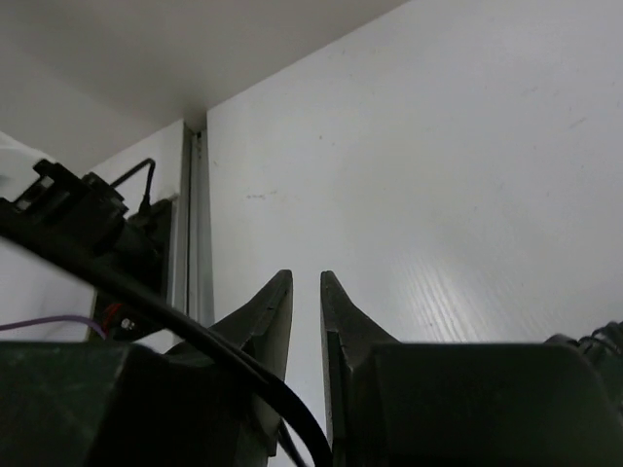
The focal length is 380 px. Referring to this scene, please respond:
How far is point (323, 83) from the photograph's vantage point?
1.760ft

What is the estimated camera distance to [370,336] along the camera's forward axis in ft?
0.272

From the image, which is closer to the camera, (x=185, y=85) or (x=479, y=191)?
(x=479, y=191)

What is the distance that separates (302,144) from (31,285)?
1.428 ft

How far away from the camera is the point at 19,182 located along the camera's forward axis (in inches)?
12.94

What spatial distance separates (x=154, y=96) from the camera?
0.593 meters

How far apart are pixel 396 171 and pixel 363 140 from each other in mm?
70

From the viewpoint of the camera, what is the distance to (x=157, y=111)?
61.3 centimetres

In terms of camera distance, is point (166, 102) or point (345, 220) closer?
point (345, 220)

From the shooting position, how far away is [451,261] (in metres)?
0.307

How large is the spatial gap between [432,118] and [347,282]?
20.8 centimetres

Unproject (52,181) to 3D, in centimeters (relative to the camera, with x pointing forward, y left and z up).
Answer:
(33.8, 23.9, 4.4)

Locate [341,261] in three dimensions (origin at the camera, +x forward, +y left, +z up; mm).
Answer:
(350, -19, -28)

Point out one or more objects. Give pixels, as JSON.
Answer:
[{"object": "cable", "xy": [196, 341]}]

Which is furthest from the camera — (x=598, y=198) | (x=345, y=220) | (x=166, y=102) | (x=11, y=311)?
(x=166, y=102)

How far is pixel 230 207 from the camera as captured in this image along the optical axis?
46.0 centimetres

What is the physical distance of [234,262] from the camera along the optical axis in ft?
1.328

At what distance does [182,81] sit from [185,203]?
0.679 feet
